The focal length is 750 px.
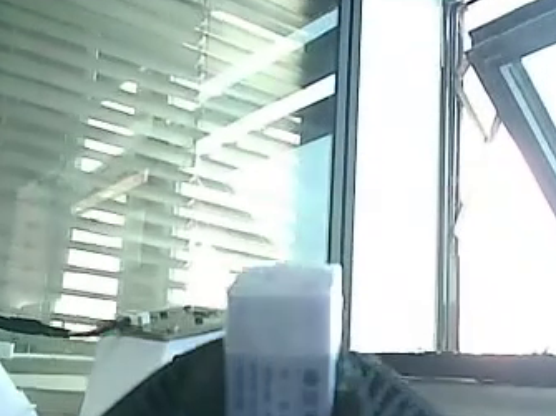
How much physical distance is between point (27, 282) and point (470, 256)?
0.53 metres

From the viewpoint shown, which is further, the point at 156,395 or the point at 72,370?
the point at 72,370

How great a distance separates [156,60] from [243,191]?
16.9cm

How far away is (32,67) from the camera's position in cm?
74.3

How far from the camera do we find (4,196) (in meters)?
0.71

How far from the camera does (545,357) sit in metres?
0.55

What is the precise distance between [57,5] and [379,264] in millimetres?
436

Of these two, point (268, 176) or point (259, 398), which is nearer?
point (259, 398)

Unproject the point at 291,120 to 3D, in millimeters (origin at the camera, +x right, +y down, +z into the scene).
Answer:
(16, -104, 888)

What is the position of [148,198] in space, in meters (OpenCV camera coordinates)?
(-0.134, -0.010, 0.786)

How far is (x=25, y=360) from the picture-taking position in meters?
0.71

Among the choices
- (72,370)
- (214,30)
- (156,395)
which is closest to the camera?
(156,395)

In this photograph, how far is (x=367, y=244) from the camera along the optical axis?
844 mm

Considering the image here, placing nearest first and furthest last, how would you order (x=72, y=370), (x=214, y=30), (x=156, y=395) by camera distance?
(x=156, y=395) → (x=72, y=370) → (x=214, y=30)

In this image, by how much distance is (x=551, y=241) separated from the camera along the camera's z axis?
1018 mm

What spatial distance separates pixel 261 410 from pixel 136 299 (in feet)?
2.20

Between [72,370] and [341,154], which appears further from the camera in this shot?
[341,154]

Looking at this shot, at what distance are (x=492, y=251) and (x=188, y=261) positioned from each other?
40.4 cm

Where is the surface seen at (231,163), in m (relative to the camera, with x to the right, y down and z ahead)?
(-0.052, -0.050, 0.841)

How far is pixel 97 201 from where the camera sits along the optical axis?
2.490 feet

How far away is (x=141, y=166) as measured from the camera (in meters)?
0.79

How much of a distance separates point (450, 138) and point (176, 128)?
0.35 meters

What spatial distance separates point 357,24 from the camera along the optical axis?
904mm
